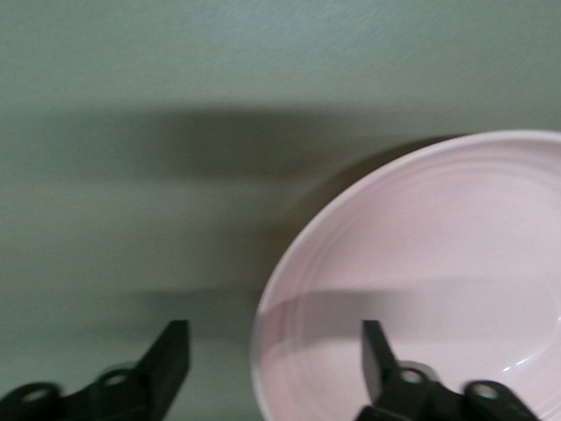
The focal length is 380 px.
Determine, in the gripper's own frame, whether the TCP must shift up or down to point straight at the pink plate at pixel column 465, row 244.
up
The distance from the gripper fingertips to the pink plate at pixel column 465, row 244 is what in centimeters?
9.5
